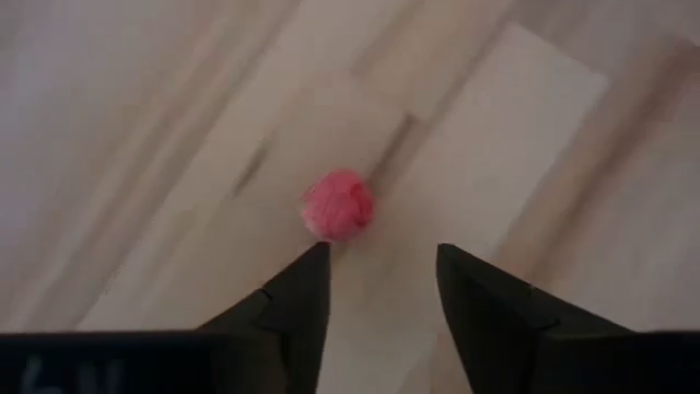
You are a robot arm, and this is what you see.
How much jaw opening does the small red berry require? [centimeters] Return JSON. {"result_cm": 2.6}
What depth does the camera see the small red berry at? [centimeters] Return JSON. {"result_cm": 12.4}
